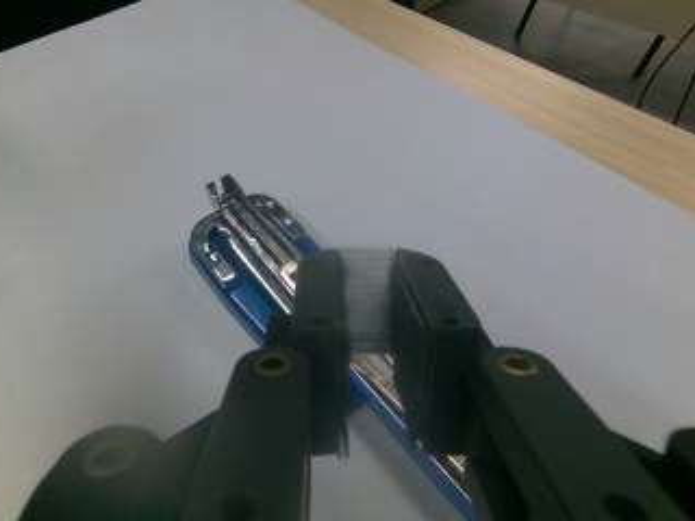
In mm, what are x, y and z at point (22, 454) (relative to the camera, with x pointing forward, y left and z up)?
(198, 142, -85)

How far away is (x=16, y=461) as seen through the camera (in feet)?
0.64

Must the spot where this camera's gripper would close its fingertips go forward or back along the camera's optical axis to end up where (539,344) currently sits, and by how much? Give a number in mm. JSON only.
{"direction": "forward", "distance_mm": 113}

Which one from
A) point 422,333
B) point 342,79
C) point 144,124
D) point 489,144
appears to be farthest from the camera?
point 342,79

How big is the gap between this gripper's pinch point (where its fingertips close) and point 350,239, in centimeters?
15.7

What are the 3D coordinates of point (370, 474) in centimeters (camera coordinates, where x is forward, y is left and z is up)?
(19.1, -0.9, -8.7)

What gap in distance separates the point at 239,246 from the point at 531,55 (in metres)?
1.77

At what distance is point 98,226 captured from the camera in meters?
0.28

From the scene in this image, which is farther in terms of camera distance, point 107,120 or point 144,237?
point 107,120

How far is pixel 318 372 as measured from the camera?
75mm

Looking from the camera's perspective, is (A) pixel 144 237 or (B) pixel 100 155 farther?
(B) pixel 100 155

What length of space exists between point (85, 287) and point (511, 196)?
0.25 m

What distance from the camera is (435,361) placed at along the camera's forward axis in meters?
0.07

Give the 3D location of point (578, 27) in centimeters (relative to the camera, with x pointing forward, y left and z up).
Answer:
(178.5, -85.6, 86.8)

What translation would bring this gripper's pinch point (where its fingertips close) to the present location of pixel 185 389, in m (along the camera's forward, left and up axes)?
(0.102, 0.078, -0.054)

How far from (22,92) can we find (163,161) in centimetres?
17.4

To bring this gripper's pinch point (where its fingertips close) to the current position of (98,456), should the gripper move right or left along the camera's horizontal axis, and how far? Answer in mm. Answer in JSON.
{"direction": "left", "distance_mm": 33}

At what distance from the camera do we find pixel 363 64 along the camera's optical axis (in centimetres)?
38.1

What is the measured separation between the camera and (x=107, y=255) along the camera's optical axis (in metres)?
0.27

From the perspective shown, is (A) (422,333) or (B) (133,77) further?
(B) (133,77)

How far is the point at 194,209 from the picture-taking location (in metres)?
0.29

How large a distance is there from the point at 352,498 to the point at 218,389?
0.250ft

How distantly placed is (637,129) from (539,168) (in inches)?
4.51

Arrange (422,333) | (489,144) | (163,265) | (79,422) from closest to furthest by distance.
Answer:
1. (422,333)
2. (79,422)
3. (163,265)
4. (489,144)

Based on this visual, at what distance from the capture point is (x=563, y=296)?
0.24 meters

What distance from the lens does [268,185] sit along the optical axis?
297mm
